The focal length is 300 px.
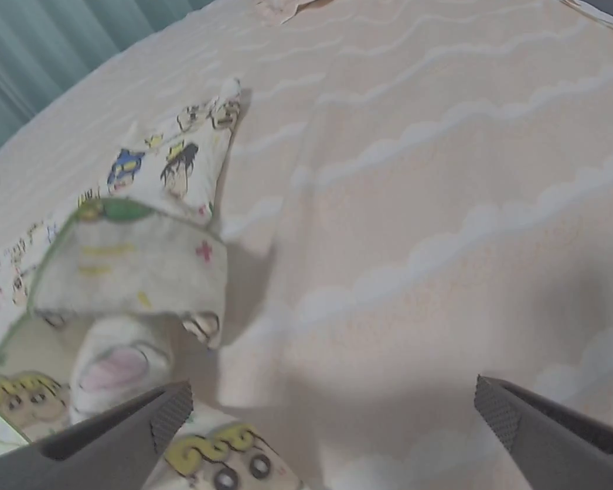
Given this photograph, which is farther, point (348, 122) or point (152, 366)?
point (348, 122)

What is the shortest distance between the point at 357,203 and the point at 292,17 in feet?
1.337

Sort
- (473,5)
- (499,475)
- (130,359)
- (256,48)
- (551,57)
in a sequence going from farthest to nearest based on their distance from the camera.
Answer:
(256,48) > (473,5) > (551,57) > (130,359) > (499,475)

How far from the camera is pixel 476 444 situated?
0.089 m

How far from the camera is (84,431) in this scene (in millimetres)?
51

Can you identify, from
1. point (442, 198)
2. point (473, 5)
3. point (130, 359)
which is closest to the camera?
point (130, 359)

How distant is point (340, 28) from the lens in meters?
0.327

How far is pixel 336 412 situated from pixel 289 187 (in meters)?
0.128

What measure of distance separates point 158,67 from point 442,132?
1.898 feet

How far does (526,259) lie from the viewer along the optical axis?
11.8 cm

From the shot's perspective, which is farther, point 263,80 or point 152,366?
point 263,80

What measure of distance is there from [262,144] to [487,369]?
0.679 ft

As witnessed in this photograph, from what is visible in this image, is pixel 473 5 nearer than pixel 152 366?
No

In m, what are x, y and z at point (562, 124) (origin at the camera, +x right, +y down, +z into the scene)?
(0.165, -0.077, 0.149)

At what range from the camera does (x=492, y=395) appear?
0.075m

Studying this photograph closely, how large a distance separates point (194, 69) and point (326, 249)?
40.2 centimetres

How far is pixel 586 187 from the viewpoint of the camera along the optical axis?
0.124m

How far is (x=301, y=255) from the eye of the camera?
15.9cm

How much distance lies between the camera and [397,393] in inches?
4.33

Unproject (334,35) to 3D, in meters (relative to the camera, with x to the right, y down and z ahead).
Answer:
(0.031, -0.252, 0.319)

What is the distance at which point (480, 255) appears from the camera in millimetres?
125

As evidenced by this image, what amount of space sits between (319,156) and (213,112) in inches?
5.56

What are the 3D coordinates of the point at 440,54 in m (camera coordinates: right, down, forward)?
(0.113, -0.162, 0.217)
